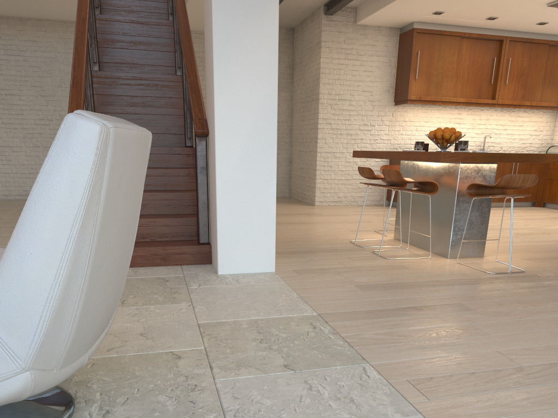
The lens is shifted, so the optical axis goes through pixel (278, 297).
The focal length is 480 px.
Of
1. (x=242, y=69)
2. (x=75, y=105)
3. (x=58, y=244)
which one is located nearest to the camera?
(x=58, y=244)

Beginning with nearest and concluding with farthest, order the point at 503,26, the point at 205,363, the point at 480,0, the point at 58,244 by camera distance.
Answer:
the point at 58,244
the point at 205,363
the point at 480,0
the point at 503,26

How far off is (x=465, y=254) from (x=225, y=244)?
7.28ft

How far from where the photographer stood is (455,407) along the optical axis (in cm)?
178

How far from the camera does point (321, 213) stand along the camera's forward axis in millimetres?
7185

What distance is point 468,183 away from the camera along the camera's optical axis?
13.4 feet

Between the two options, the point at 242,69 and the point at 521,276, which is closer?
the point at 242,69

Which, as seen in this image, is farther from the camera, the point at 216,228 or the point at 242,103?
the point at 216,228

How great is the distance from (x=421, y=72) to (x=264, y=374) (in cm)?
709

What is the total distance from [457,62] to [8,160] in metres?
7.61

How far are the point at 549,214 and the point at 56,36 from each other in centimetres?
848

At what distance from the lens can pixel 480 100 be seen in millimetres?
7848

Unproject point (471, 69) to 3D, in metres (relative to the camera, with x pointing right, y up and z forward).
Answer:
(3.12, 3.71, 7.73)

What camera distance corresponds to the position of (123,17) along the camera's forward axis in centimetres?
581

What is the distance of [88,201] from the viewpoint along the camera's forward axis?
46.4 inches

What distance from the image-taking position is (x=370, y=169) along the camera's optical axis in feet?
14.8

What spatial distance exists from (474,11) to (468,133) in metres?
2.19

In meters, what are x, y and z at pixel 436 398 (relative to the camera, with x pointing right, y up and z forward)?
(0.61, -0.39, 1.84)

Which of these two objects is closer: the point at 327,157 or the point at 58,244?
the point at 58,244

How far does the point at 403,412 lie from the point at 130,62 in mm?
5148

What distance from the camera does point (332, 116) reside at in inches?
305

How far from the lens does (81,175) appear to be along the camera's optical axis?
1.15m

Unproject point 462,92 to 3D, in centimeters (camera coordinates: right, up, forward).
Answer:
(301, 337, 781)
